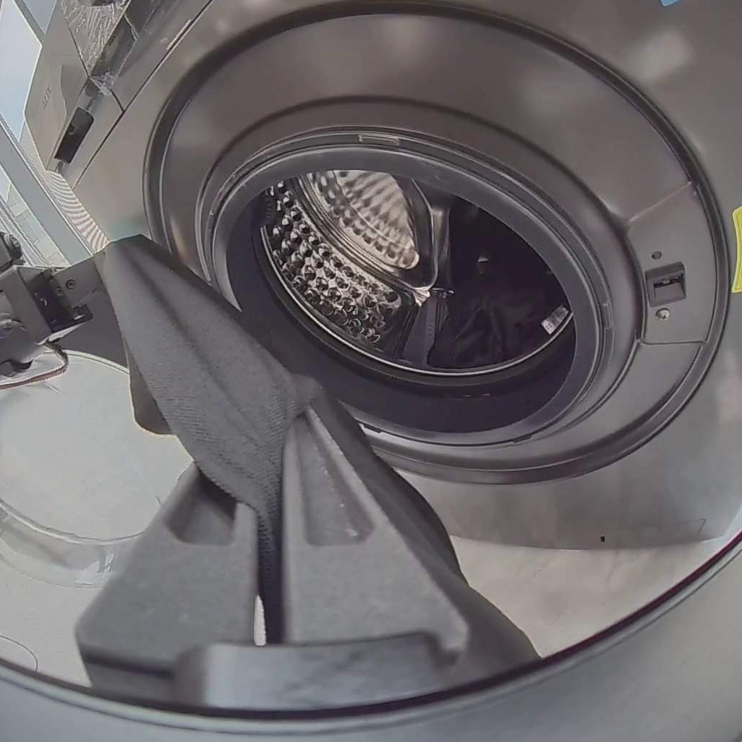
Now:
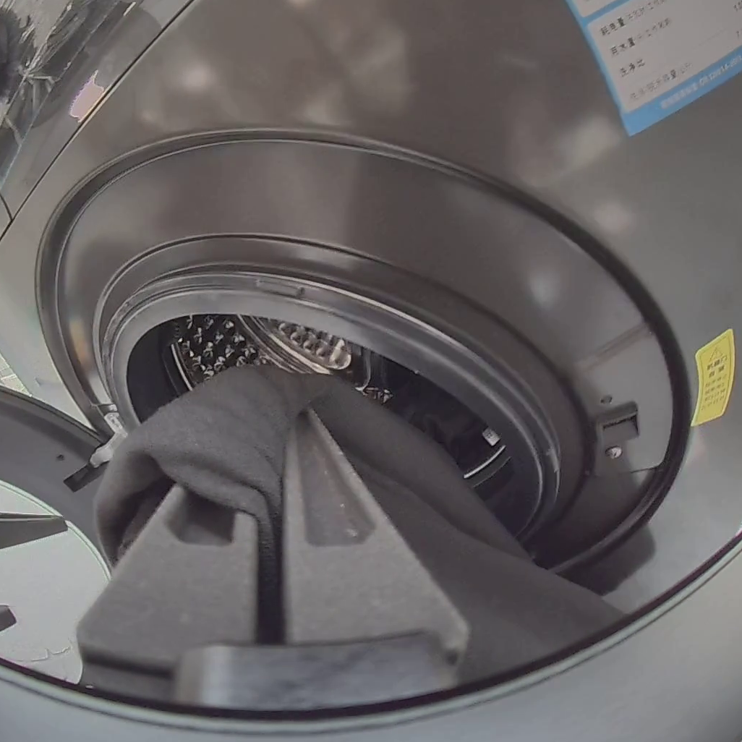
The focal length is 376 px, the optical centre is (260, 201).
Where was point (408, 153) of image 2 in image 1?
[487, 16]
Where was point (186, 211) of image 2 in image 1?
[296, 80]
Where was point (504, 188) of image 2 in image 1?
[564, 45]
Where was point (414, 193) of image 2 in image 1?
[492, 50]
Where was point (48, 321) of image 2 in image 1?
[152, 207]
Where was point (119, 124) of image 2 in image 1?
[237, 7]
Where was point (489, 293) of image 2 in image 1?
[555, 141]
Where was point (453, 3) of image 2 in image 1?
out of view
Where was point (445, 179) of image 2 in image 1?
[517, 38]
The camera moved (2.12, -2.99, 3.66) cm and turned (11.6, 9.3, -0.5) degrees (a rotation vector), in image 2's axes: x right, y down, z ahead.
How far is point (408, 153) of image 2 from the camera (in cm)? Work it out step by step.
Same point in image 1: (487, 16)
Lens distortion: too large to triangulate
Depth by eye: about 11.8 cm
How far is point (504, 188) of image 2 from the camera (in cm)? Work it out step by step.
Same point in image 1: (564, 45)
Lens distortion: too large to triangulate
Depth by eye: about 10.8 cm
